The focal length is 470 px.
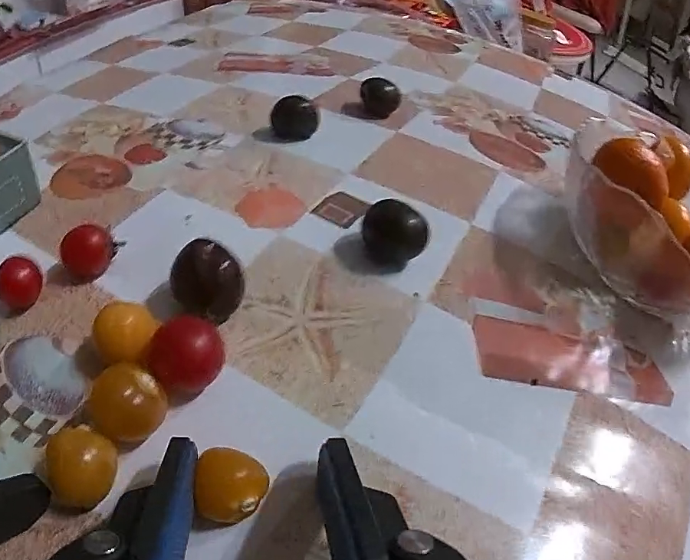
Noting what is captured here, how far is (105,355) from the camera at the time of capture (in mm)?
132

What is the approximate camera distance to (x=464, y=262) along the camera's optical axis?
0.645ft

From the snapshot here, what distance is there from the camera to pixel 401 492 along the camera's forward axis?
0.403ft

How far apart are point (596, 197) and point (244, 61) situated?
0.293m

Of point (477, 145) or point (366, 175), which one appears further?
point (477, 145)

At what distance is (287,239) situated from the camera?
0.194m

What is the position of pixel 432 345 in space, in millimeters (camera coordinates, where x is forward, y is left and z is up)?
(162, -31, -22)

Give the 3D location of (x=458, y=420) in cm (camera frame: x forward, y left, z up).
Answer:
(14.2, -3.7, -4.3)

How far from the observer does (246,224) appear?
199 mm

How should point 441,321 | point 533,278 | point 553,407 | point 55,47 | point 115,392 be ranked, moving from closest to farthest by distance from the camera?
1. point 115,392
2. point 553,407
3. point 441,321
4. point 533,278
5. point 55,47

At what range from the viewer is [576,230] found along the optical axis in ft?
0.682

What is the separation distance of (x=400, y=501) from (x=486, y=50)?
0.448 metres

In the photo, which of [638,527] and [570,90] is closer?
[638,527]

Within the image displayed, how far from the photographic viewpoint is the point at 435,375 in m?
0.153

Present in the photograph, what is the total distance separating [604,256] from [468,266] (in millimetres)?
66

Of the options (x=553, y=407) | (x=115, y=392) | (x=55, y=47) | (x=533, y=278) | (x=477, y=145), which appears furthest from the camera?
(x=55, y=47)

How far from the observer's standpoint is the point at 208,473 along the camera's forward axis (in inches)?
4.16

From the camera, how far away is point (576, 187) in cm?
19.9

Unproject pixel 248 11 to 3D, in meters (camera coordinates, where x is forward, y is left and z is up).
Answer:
(0.483, 0.097, 0.319)

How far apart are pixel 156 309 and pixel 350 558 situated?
12.1 centimetres

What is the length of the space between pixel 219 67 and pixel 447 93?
17.8 cm

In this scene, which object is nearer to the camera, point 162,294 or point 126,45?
point 162,294

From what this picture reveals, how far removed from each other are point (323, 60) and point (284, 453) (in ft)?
1.100
